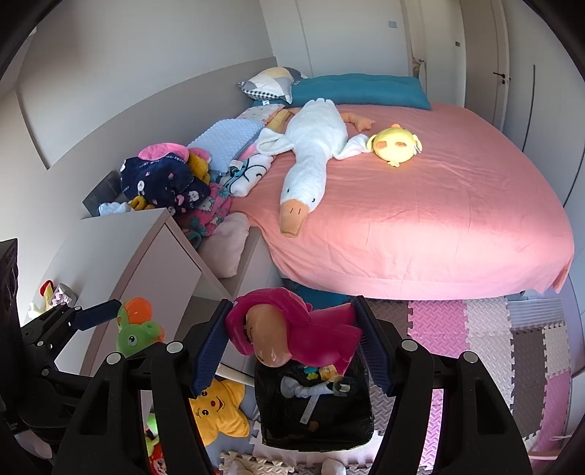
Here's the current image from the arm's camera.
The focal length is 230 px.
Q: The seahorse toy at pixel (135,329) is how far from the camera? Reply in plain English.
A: From where the picture was taken, the seahorse toy at pixel (135,329) is about 129 mm away.
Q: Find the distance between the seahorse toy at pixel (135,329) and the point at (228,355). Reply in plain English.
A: The actual distance between the seahorse toy at pixel (135,329) and the point at (228,355) is close to 478 mm.
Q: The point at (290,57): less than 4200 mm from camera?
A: Yes
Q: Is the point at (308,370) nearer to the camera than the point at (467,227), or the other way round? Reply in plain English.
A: Of the point at (467,227) and the point at (308,370), the lower depth value goes to the point at (467,227).
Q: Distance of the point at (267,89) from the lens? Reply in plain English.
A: The point at (267,89) lies at roughly 1344 mm from the camera.
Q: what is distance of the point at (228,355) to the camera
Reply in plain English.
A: The estimated depth of the point at (228,355) from the camera is 542 mm.
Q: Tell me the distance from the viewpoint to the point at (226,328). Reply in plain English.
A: The camera sees the point at (226,328) at a depth of 99 mm.
